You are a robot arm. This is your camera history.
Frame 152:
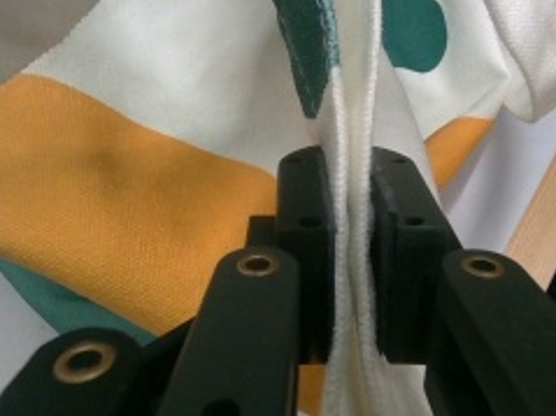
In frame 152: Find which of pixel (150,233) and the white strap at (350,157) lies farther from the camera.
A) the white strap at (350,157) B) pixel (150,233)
B) pixel (150,233)
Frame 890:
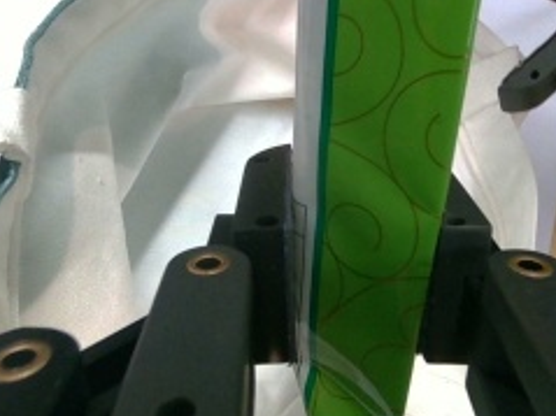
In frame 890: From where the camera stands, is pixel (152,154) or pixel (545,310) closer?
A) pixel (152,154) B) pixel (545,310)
B) pixel (545,310)
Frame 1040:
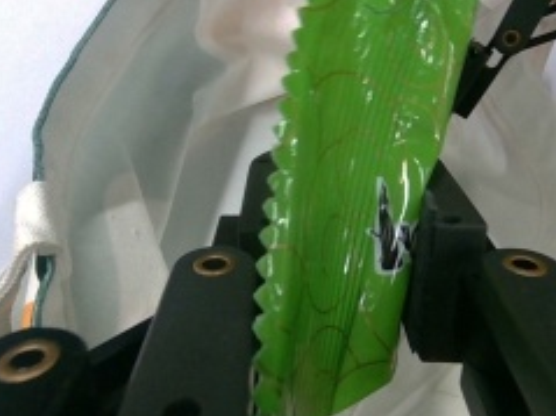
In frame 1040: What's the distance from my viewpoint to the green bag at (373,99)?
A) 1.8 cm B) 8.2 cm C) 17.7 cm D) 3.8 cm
B) 8.2 cm
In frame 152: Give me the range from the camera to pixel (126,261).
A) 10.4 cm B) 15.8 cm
B) 15.8 cm
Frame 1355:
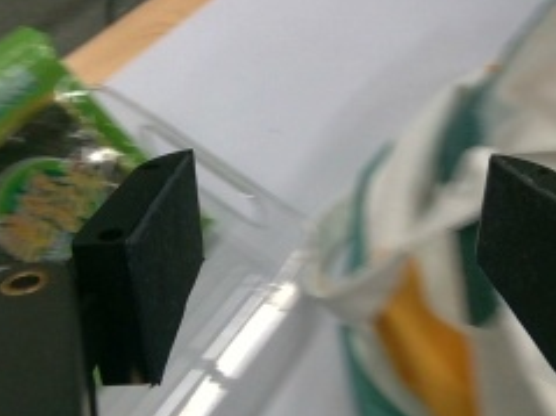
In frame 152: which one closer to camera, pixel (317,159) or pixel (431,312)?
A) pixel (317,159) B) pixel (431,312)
B) pixel (431,312)
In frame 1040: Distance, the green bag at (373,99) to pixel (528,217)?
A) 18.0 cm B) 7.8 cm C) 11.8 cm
A) 18.0 cm
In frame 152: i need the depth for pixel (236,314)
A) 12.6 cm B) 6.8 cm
B) 6.8 cm
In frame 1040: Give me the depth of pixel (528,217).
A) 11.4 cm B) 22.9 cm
B) 22.9 cm
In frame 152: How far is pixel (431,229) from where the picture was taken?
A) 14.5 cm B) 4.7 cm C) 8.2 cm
C) 8.2 cm
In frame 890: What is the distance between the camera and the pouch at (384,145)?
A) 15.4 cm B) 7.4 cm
B) 7.4 cm
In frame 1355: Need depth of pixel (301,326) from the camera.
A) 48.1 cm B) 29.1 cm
B) 29.1 cm
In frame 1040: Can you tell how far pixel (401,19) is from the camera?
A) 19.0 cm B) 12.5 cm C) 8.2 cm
C) 8.2 cm
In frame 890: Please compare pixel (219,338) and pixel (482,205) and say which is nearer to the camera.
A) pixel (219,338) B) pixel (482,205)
A) pixel (219,338)
